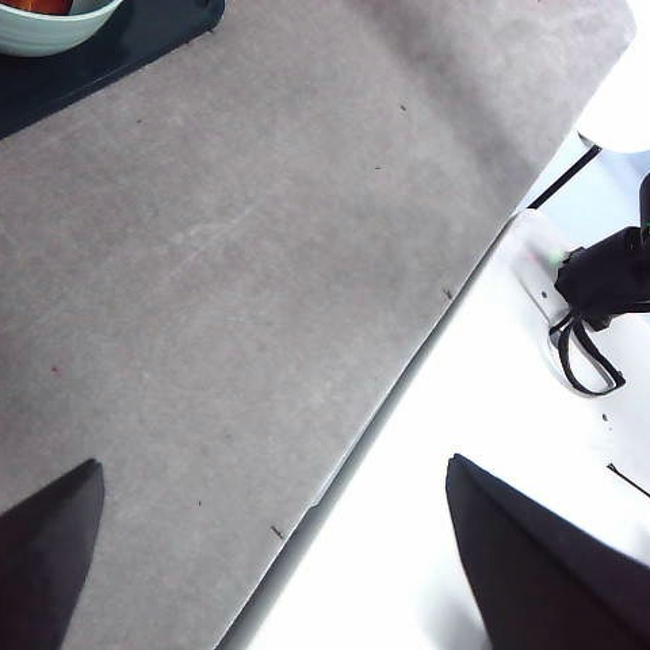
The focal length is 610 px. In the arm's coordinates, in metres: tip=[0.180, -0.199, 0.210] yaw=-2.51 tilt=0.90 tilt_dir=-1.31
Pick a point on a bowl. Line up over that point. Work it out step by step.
Bowl: at (15, 20)
Where the gripper would land: (105, 562)
Offset right in the image: about -0.081 m
Offset up in the image: about 0.225 m
Image right, in the arm's axes = (cos(yaw), sin(yaw)) = (cos(-2.51), sin(-2.51)) = (-0.807, -0.590)
Image up, in the arm's axes = (-sin(yaw), cos(yaw)) = (0.590, -0.807)
Move = offset right * image right + offset up * image up = -0.081 * (-0.807, -0.590) + 0.225 * (0.590, -0.807) = (0.198, -0.134) m
Goal = tip + move = (0.180, -0.199) + (0.198, -0.134) = (0.378, -0.333) m
Length of the move = sqrt(0.198^2 + (-0.134)^2) = 0.239 m
Already lined up (within 0.02 m)? 0.239 >= 0.02, so no
